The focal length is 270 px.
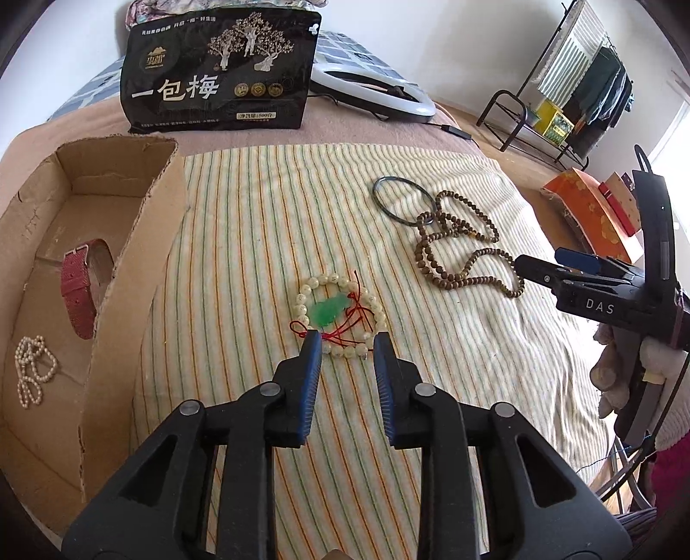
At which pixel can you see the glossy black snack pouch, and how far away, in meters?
(220, 71), 0.209 meters

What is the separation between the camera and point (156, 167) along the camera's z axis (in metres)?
0.154

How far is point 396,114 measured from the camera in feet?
1.159

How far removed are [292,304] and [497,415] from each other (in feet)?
0.454

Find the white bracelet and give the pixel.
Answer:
[341, 317]

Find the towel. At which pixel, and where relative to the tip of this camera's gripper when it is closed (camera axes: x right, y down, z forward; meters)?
[259,224], offset (-0.067, -0.071, 0.067)

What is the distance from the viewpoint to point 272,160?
24.2cm

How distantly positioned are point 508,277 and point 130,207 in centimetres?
37.4

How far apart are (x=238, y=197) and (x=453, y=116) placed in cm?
183.8

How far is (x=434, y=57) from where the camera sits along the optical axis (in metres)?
1.249

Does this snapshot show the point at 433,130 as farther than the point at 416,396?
Yes

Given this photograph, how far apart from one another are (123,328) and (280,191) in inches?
6.60

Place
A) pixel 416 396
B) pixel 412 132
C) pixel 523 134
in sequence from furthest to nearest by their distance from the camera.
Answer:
pixel 523 134 > pixel 412 132 > pixel 416 396

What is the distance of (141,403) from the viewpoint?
0.354ft

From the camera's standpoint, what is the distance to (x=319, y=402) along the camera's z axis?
145 millimetres

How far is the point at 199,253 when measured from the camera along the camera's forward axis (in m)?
0.170

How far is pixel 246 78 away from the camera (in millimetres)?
222

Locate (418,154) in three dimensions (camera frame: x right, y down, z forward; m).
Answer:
(0.099, -0.159, 0.328)

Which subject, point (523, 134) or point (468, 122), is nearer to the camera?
point (468, 122)

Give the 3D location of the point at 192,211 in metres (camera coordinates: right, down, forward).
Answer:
(-0.125, -0.049, 0.187)
